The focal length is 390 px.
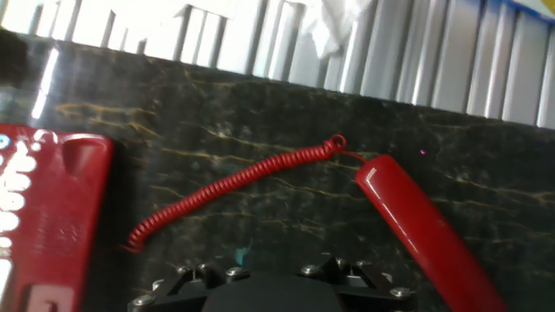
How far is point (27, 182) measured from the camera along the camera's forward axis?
376 mm

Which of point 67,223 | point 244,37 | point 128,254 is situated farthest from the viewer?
point 244,37

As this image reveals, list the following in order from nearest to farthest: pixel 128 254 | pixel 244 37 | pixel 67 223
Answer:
pixel 67 223
pixel 128 254
pixel 244 37

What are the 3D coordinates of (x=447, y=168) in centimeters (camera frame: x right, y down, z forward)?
(17.9, 1.7, 42.2)

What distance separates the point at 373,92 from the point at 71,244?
340mm

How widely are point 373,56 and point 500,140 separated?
165 millimetres

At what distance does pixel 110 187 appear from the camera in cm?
41.3

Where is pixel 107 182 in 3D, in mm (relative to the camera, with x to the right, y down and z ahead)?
(-181, 32, 414)

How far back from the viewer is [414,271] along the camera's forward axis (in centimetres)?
41.0

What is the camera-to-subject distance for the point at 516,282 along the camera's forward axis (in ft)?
1.351

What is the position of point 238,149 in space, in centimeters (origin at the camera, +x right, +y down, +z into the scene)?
(-4.5, -0.3, 42.0)

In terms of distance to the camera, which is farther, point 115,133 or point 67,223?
point 115,133

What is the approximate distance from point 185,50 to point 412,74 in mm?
251

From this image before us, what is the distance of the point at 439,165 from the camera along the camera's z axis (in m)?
0.422

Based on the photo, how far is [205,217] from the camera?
1.352 ft

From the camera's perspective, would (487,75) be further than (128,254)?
Yes

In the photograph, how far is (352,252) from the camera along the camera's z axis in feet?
1.350

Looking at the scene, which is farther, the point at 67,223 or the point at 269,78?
the point at 269,78

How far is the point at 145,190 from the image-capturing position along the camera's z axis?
414 millimetres

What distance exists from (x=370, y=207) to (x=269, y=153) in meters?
0.122

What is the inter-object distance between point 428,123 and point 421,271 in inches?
6.20

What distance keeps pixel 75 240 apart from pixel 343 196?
0.878 ft

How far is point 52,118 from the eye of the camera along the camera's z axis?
0.419m
